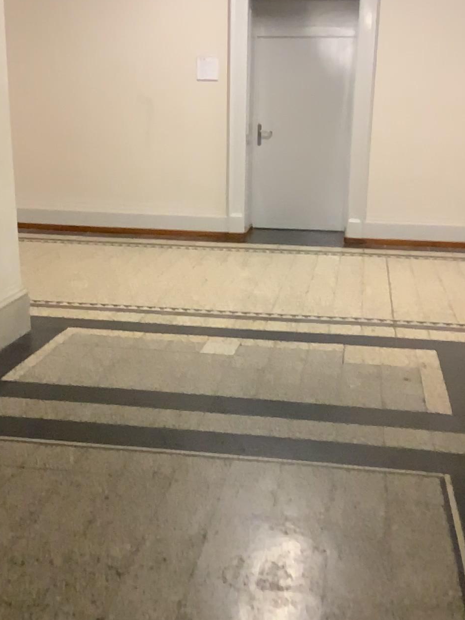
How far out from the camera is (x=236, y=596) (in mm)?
2308

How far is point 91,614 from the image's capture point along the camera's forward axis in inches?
87.5

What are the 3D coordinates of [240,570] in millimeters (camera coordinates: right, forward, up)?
(24, 2430, -797)

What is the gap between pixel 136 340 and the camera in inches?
181

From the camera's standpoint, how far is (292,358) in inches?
171

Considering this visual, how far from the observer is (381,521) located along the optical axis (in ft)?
8.85

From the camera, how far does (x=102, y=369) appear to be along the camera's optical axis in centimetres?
414

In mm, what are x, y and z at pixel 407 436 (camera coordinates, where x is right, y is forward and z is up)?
(748, 3378, -542)

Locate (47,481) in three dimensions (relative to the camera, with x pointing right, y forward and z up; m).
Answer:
(-0.69, 2.95, -0.64)

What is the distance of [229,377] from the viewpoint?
4068mm

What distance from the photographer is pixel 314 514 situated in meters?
2.74

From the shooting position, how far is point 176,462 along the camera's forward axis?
3.12 metres
